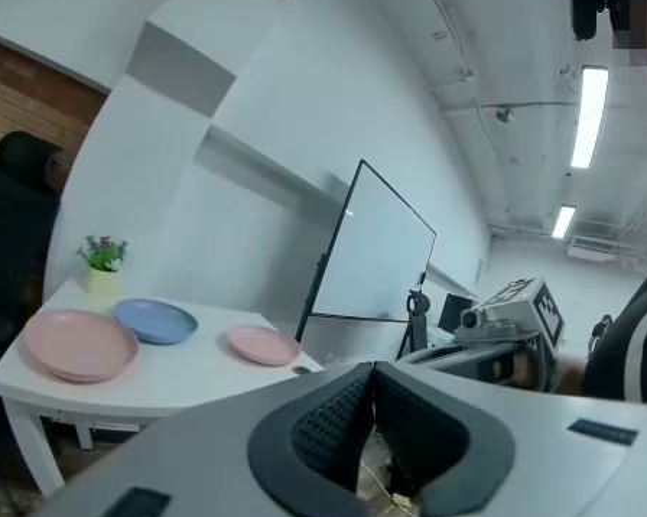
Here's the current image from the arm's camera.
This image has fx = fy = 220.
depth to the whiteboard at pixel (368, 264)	139 cm.
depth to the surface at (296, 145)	110 cm.
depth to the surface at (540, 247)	339 cm.
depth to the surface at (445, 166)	223 cm.
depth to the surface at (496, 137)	208 cm.
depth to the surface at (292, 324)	148 cm.
